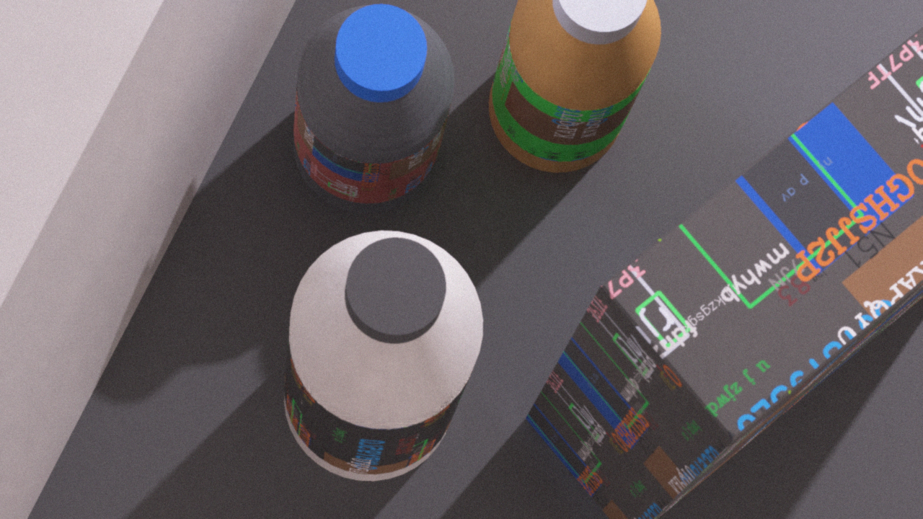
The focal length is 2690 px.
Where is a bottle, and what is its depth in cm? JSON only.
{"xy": [379, 353], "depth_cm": 82.3}
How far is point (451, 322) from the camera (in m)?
0.834
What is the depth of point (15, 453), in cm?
86.1
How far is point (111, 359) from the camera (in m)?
0.969
